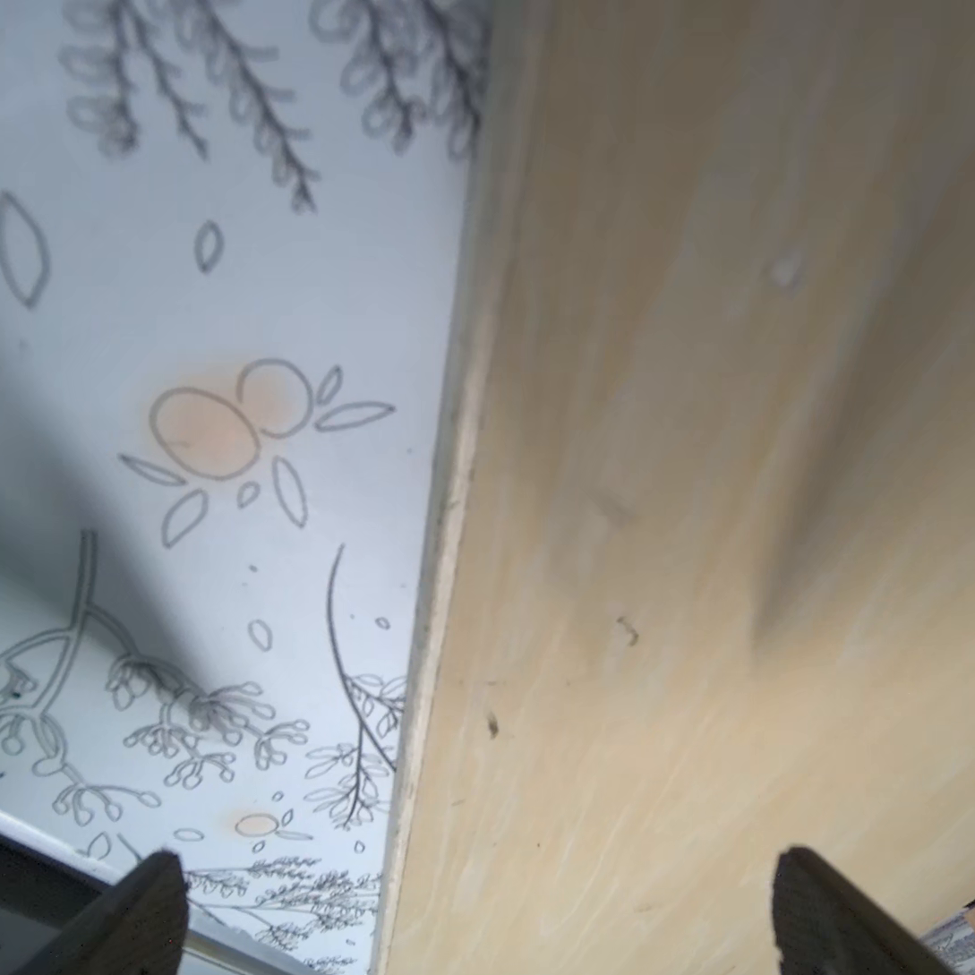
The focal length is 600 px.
gripper line-up move for the board at (878, 512) = 70 mm to the right, then 44 mm up
camera depth of the board at (878, 512) = 105 mm
